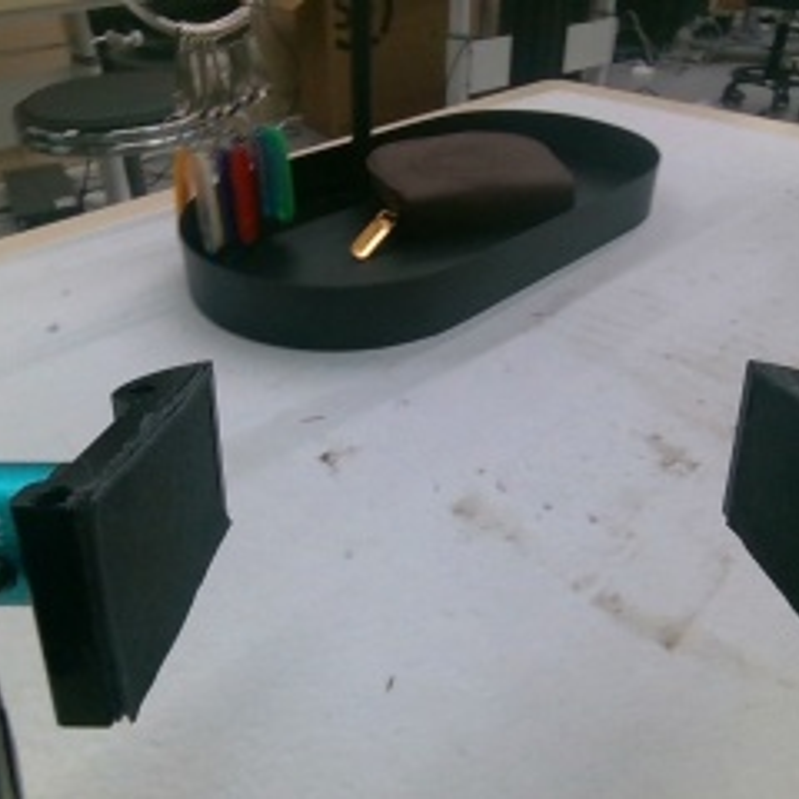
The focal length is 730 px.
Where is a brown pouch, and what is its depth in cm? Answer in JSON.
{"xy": [474, 181], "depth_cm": 38.4}
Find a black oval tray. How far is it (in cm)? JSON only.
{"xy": [281, 291], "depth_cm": 28.4}
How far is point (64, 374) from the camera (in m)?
0.286
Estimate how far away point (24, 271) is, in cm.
36.0
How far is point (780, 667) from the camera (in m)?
0.180
